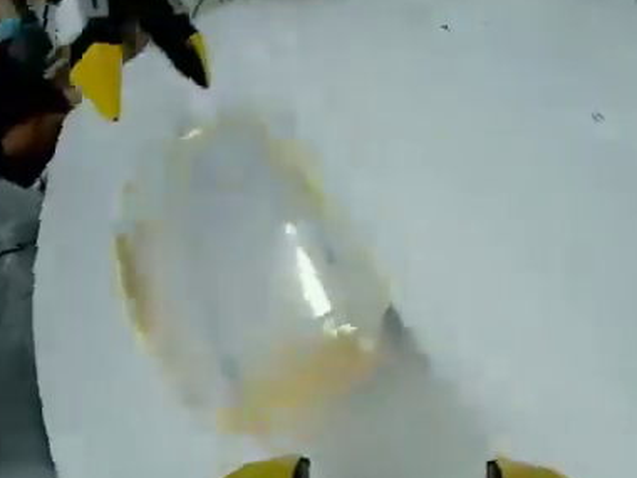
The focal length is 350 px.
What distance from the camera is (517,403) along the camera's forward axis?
155 mm

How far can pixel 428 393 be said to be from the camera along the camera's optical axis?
17.3cm

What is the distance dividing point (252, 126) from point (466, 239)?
22.6 cm

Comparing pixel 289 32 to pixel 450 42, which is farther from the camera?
pixel 289 32

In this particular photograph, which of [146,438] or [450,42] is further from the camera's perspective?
[450,42]

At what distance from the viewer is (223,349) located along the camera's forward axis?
221mm

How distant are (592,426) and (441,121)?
0.251 m

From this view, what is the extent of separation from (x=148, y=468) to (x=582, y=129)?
439 millimetres

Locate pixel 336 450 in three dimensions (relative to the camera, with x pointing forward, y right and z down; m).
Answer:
(0.170, 0.006, 0.115)

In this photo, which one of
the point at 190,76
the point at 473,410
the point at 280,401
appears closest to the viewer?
the point at 473,410

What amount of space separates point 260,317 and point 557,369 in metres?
0.185

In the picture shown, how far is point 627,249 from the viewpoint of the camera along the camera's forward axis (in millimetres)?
177

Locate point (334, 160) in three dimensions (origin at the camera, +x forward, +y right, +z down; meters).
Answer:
(0.277, 0.011, -0.062)

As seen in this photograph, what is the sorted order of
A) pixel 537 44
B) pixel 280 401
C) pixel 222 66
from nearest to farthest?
pixel 280 401 → pixel 537 44 → pixel 222 66

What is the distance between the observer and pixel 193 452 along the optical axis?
7.54 inches

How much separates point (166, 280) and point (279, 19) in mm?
435

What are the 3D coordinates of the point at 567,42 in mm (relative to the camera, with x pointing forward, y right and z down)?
(319, 286, -270)

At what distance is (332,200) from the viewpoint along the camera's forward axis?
257 mm

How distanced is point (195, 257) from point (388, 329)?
15.8cm

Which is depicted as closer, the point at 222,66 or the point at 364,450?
the point at 364,450

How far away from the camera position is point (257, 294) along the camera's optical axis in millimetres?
234

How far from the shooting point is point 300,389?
0.194 meters

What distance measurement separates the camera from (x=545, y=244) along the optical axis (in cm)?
19.7
